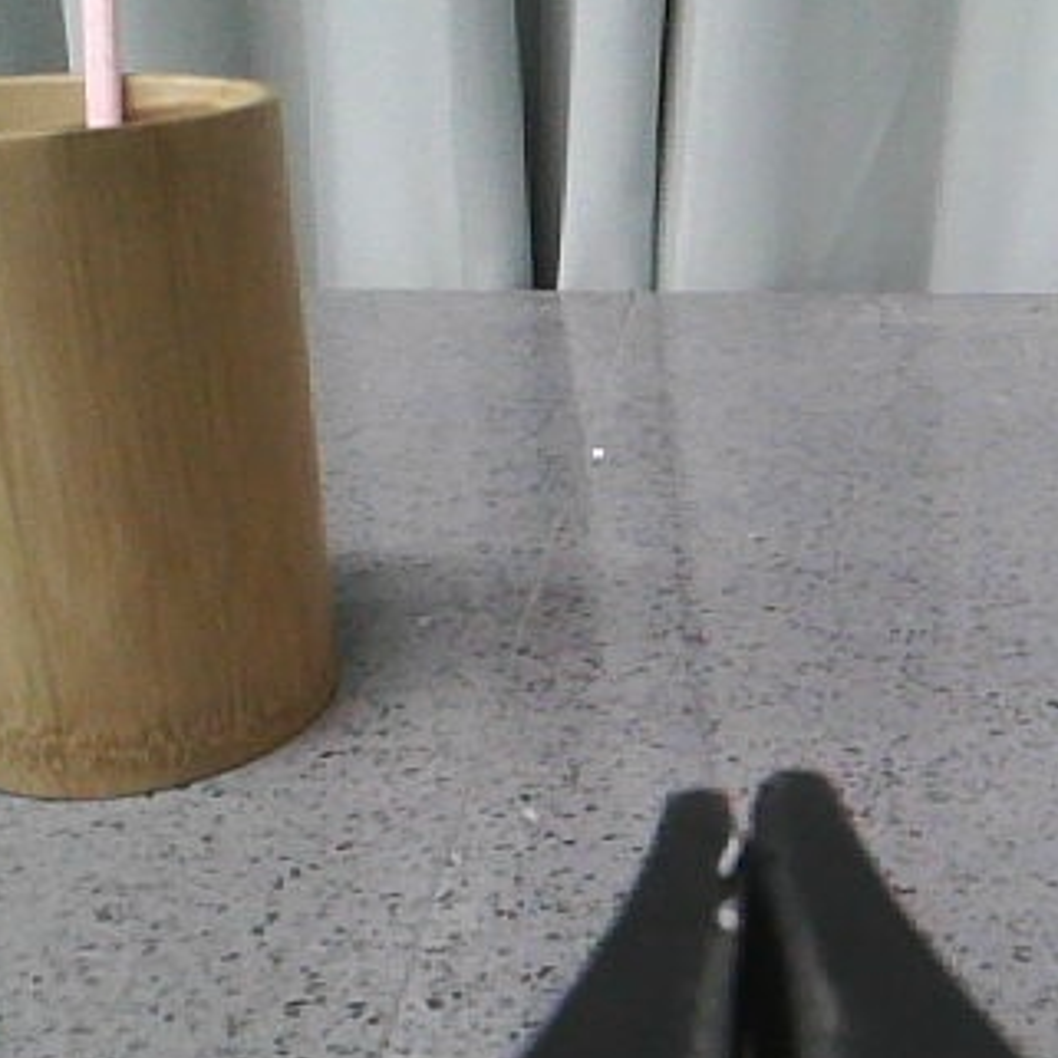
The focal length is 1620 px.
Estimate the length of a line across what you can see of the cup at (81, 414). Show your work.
Actual size ≈ 14.8 cm
Endpoints: (43, 78), (125, 792)
Apparent size = √((125 - 43)² + (792 - 78)²) = 719 px
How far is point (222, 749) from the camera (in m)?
0.322
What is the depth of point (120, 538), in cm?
29.7
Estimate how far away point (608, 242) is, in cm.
68.7
